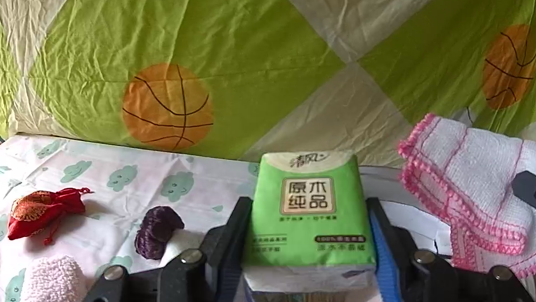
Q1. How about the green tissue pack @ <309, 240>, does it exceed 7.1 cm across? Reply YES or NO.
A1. NO

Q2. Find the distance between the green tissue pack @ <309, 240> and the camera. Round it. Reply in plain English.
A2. About 10 cm from the camera.

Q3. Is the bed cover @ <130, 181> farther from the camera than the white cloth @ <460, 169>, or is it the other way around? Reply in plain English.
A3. I think the bed cover.

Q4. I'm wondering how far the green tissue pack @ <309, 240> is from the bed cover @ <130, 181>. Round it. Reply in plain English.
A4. ~34 cm

